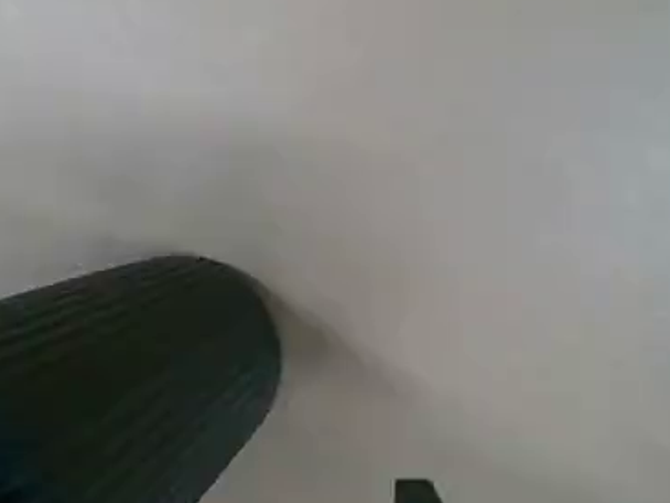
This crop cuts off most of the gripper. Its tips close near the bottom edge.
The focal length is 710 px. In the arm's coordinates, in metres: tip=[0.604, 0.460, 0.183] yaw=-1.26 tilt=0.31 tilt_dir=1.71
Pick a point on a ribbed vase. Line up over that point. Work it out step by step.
Ribbed vase: at (85, 406)
Where the gripper would land: (329, 334)
Offset right in the picture: about -0.035 m
Offset up in the picture: about 0.010 m (as if seen from straight overhead; perspective puts the point's pixel below the landing spot)
Picture right, in the arm's axes = (cos(yaw), sin(yaw)) = (cos(-1.26), sin(-1.26)) = (0.306, -0.952)
Picture up, in the arm's axes = (-sin(yaw), cos(yaw)) = (0.952, 0.306)
Move = offset right * picture right + offset up * picture up = -0.035 * (0.306, -0.952) + 0.010 * (0.952, 0.306) = (-0.001, 0.036) m
Goal = tip + move = (0.604, 0.460) + (-0.001, 0.036) = (0.603, 0.496) m
Distance to move = sqrt((-0.001)^2 + 0.036^2) = 0.036 m
Lined up before the move (within 0.02 m)? 0.036 >= 0.02, so no
